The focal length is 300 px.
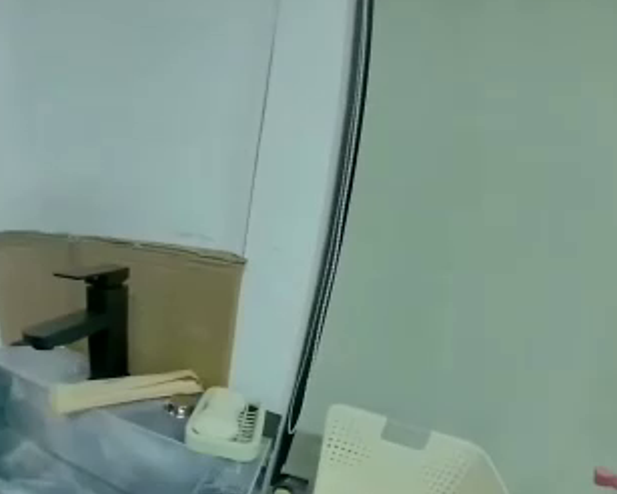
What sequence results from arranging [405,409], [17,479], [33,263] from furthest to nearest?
[405,409]
[33,263]
[17,479]

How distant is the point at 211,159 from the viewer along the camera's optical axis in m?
0.443

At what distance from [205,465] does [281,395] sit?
166mm

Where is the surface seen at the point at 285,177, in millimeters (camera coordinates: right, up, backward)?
(-28, 91, -405)

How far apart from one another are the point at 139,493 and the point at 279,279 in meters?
0.352

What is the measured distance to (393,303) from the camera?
0.594 m

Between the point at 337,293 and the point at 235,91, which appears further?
the point at 337,293

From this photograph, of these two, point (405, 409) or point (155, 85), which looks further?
point (405, 409)

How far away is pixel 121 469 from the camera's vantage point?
10.32 inches

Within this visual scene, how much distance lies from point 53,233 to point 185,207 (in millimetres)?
290

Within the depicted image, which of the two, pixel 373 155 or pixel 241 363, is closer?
pixel 241 363

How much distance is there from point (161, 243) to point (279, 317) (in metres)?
0.209

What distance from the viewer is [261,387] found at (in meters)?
0.402

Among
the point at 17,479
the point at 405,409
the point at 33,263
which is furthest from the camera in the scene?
the point at 405,409

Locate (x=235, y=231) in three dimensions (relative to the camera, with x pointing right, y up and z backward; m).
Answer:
(-0.102, 0.025, -0.432)

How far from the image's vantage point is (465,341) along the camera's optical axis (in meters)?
0.582

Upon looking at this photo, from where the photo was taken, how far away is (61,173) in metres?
0.466

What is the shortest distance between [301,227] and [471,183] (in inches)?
15.00

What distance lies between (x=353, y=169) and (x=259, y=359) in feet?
1.301

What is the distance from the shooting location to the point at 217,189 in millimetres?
440

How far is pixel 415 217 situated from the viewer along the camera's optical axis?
0.594 m

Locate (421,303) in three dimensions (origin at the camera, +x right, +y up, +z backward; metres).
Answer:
(0.222, -0.100, -0.590)

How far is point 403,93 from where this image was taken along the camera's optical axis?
598 mm
